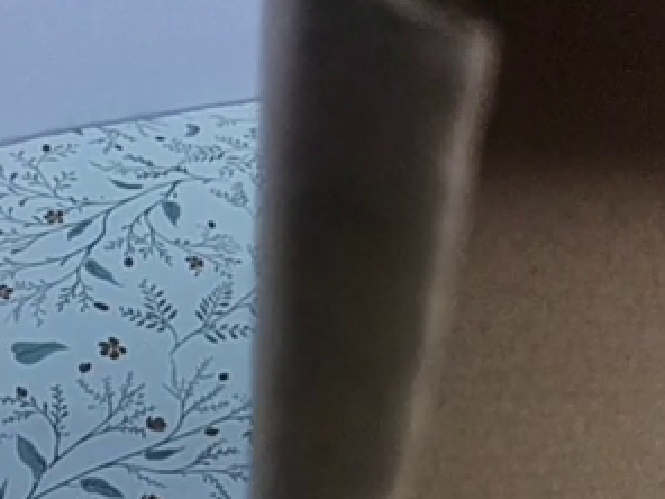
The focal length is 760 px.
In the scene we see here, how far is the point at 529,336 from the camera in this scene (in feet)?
0.34

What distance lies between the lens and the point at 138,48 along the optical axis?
620mm

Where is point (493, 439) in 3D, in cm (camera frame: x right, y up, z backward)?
(2.4, -2.8, -10.9)

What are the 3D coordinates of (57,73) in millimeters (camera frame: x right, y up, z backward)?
(-217, 144, -575)

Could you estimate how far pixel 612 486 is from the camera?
11.9 cm

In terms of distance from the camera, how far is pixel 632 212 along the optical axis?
0.10 m

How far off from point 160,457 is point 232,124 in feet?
1.29

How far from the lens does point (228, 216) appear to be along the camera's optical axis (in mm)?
586

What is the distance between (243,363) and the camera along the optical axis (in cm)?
46.5

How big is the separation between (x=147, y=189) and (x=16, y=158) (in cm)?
10.7

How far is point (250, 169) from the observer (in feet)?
2.14

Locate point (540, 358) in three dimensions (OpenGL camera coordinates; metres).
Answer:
(0.029, -0.015, -0.104)

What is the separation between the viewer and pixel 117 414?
40.0 centimetres

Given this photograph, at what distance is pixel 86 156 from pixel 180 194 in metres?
0.09

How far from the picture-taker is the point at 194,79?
69.1 centimetres
